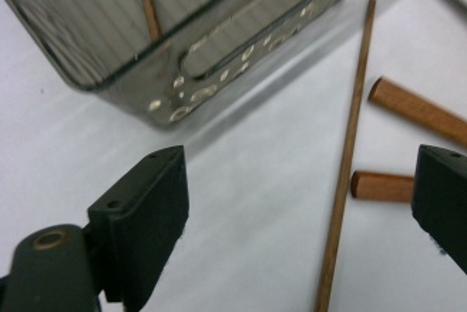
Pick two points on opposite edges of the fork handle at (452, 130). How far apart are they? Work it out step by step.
True size ≈ 1.4 cm
Edge pixels: (448, 139), (459, 117)
Size in pixels = √((459 - 448)² + (139 - 117)²) = 25 px
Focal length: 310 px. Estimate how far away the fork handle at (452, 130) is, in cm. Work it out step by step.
Distance from the camera = focal length × true size / size in pixels = 310 × 1.4 / 25 = 17.4 cm
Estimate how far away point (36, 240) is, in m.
0.061
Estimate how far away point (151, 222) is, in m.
0.074
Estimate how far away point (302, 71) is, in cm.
19.2
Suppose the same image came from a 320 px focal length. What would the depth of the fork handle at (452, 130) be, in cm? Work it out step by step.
Distance from the camera = focal length × true size / size in pixels = 320 × 1.4 / 25 = 17.9 cm
